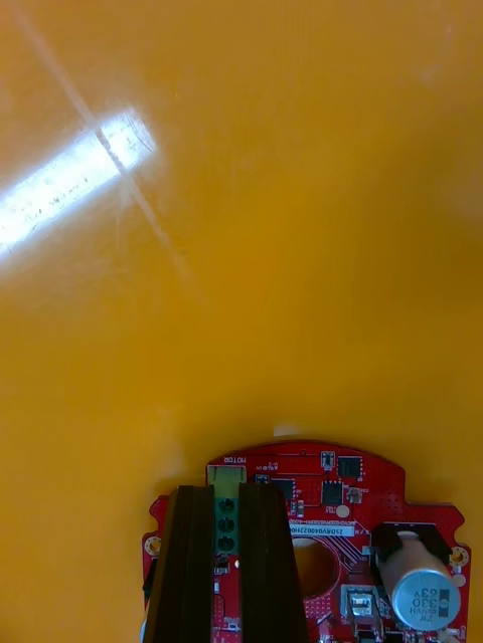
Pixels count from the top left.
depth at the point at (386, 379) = 0.101m
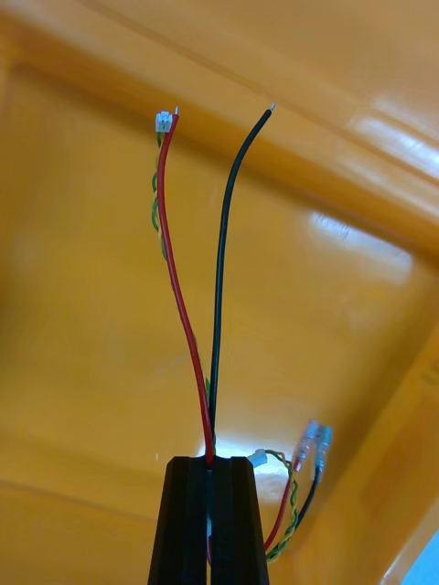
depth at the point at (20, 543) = 0.255m
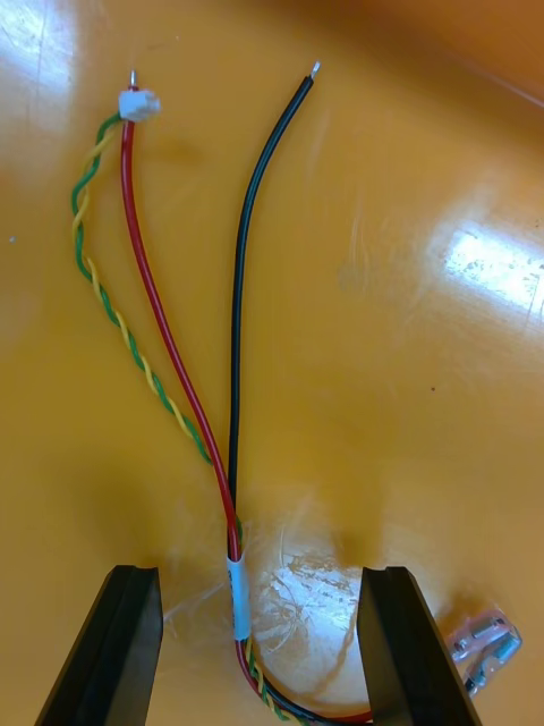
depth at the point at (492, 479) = 0.105m
